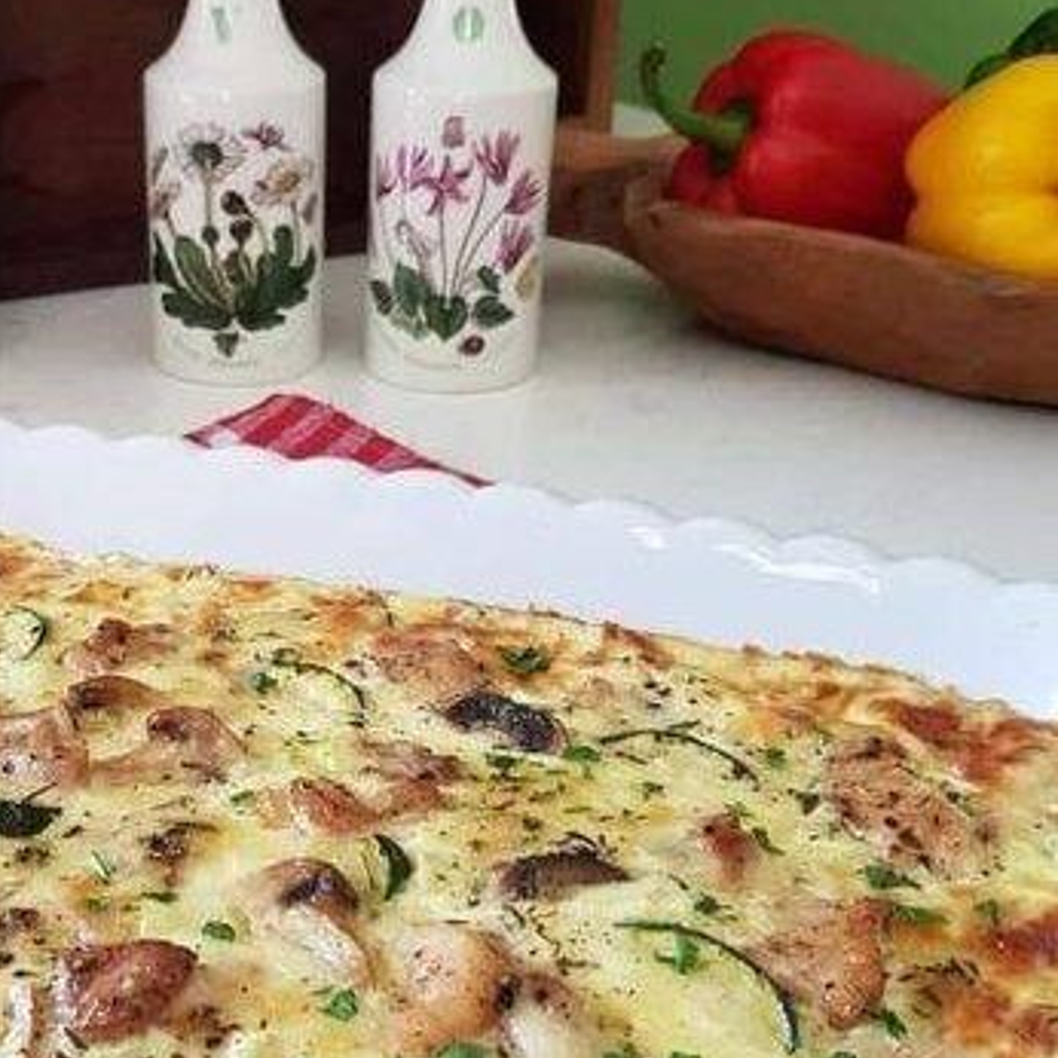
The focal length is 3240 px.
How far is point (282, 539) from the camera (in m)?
0.877
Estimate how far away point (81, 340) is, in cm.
108.7
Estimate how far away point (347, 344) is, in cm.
107.5
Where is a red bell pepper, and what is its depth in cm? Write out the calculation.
Location: (799, 133)
Edge pixels: (649, 102), (909, 142)
Size in the image = √((909 − 649)² + (142 − 102)²) = 263 px
Real size ≈ 8.7 cm
Depth = focal length × real size / size in the image = 3240 × 8.7 / 263 = 107.2 cm
